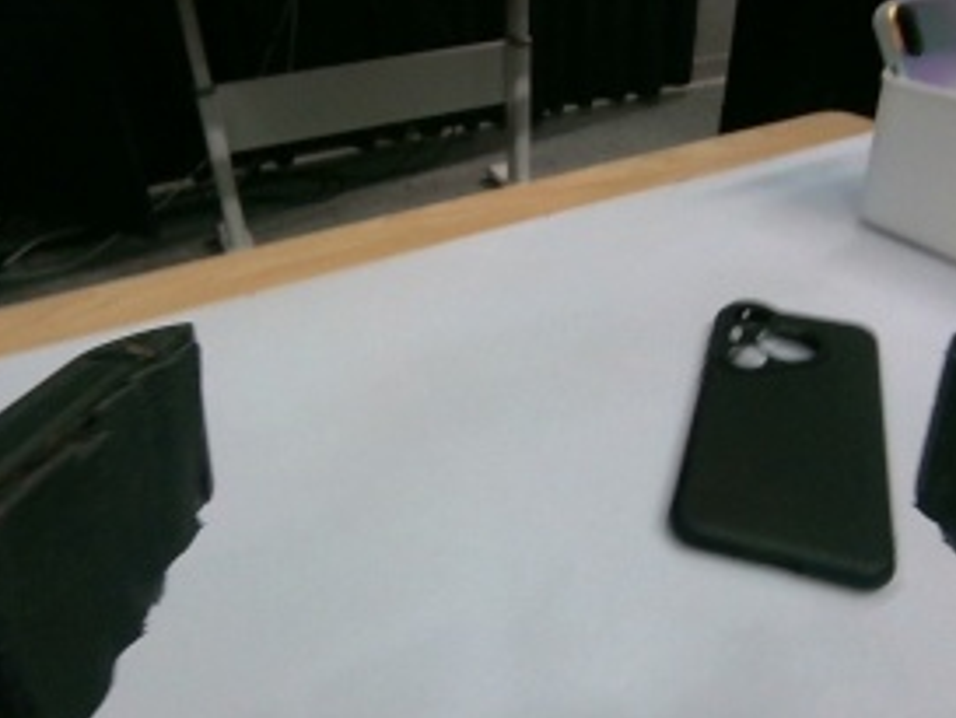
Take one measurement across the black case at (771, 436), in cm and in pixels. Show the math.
Real size ≈ 7.5 cm
Edge pixels: (694, 419), (885, 463)
Size in the image = √((885 - 694)² + (463 - 419)²) = 196 px
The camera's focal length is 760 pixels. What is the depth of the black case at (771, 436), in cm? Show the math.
Depth = focal length × real size / size in the image = 760 × 7.5 / 196 = 29.1 cm
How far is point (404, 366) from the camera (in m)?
0.373
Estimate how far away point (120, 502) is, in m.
0.074
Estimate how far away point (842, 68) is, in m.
1.376
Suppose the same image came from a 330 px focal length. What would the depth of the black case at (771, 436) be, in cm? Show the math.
Depth = focal length × real size / size in the image = 330 × 7.5 / 196 = 12.6 cm
